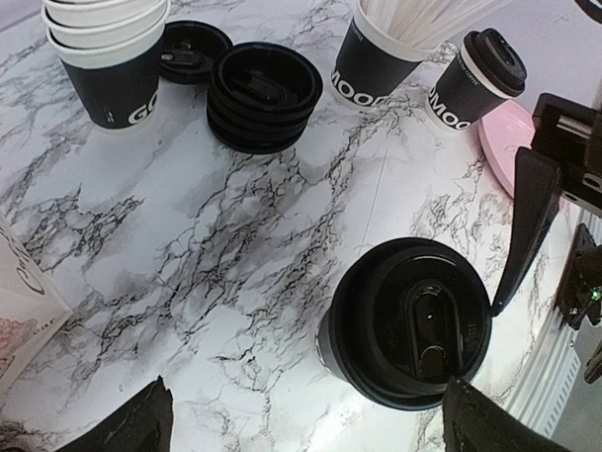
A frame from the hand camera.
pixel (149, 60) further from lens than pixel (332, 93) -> No
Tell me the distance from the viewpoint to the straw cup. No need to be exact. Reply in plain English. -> From the viewpoint of this photo, the straw cup is 253 mm away.
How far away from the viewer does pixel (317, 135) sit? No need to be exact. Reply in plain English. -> The distance from the camera to pixel (317, 135) is 317 mm.
